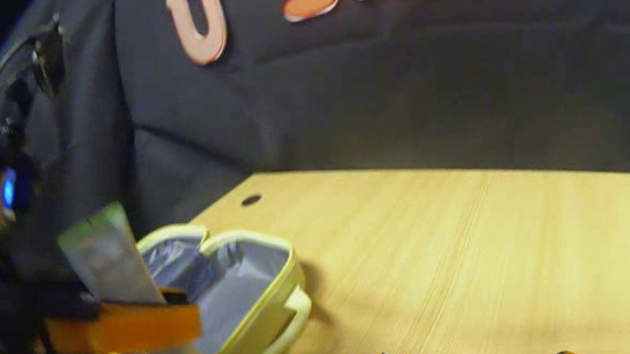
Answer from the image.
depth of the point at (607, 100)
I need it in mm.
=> Close to 379 millimetres.
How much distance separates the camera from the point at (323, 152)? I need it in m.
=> It's about 0.808 metres away.
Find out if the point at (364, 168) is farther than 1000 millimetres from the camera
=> no
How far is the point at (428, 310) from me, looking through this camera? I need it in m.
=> Depth: 0.353 metres.
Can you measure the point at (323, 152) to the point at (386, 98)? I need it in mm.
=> Roughly 237 millimetres in a straight line.
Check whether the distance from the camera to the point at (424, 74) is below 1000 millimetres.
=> yes
